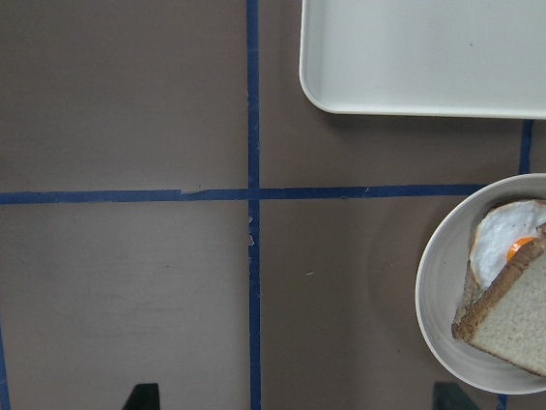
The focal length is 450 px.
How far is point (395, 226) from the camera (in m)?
0.403
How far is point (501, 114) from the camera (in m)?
0.381
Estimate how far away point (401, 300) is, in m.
0.416
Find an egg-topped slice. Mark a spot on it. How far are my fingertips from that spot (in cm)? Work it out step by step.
Where the fingertips would meet: pixel (292, 394), depth ≈ 16.0 cm
Egg-topped slice: pixel (507, 227), depth ≈ 38.0 cm
Ahead = object depth - fingertip depth = 38.0 - 16.0 = 22.0 cm
Right of the fingertips ≈ 20.0 cm
Down from the fingertips ≈ -6.2 cm
Total distance = √(ahead² + right² + down²) = √(22.0² + 20.0² + (-6.2)²) = 30.4 cm
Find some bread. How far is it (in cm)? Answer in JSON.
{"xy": [513, 323], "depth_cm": 37.7}
